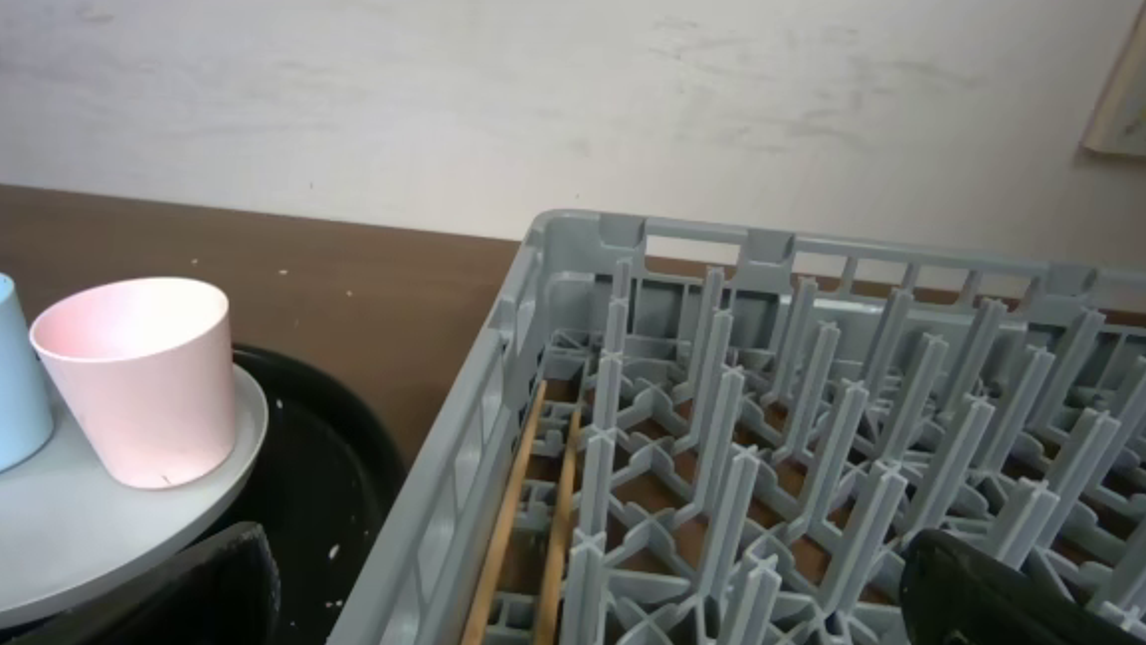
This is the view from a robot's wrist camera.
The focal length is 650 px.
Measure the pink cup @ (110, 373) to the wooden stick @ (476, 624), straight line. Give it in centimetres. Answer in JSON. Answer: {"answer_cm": 18.2}
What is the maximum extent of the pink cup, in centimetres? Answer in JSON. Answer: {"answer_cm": 10.0}
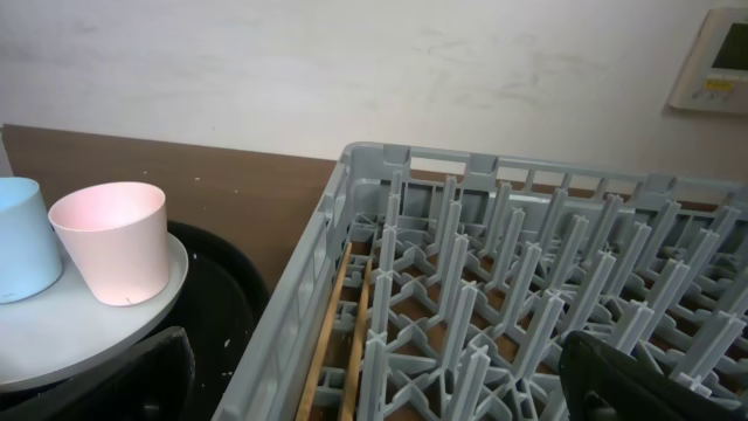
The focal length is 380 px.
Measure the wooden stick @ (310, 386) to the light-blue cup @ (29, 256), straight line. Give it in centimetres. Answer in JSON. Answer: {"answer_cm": 25.6}
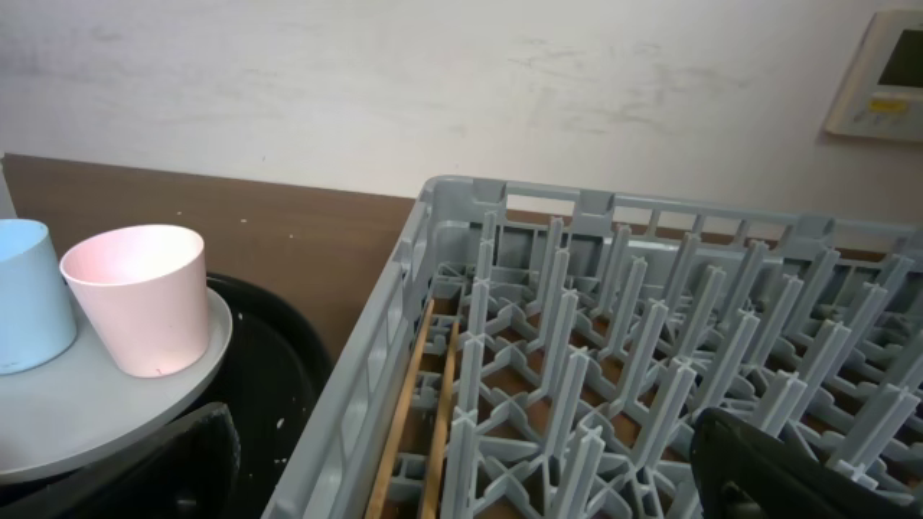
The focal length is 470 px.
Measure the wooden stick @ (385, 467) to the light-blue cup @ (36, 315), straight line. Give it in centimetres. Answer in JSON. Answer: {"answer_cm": 25.5}
